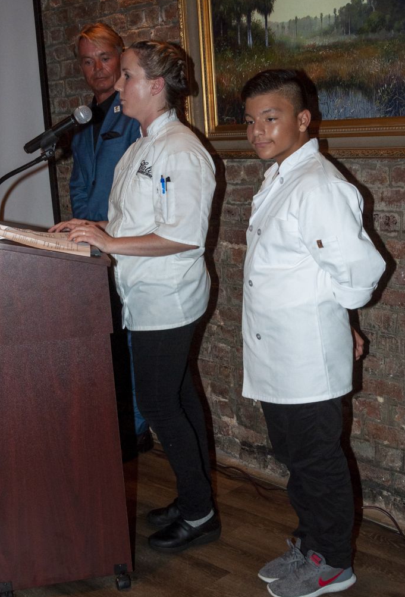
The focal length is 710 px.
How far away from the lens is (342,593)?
2202 millimetres

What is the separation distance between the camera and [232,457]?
325 centimetres

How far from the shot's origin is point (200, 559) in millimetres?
2420

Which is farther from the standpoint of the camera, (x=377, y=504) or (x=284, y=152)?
(x=377, y=504)

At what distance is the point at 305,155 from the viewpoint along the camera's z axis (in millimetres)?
2008

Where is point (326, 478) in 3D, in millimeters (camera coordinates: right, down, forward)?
(364, 528, 2090)

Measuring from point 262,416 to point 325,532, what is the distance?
3.18 feet

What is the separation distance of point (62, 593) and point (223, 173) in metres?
1.75

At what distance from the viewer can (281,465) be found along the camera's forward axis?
9.92 ft

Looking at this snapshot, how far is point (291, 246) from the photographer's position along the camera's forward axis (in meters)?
1.98

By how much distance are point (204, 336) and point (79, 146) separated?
1.04 metres

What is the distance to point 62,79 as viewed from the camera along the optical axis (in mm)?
3661

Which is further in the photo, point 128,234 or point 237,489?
point 237,489

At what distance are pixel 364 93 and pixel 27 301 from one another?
138cm

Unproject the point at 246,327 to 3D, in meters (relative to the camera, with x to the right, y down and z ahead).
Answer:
(0.13, 0.09, 2.16)

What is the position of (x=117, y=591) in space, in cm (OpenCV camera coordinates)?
(-27, 93, 224)

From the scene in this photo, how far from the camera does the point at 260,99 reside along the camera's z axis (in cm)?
201

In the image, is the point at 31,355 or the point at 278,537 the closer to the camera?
the point at 31,355

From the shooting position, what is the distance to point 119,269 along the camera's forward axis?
2333 millimetres

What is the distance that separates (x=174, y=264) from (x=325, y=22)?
1047 mm

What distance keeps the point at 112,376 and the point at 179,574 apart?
74 cm
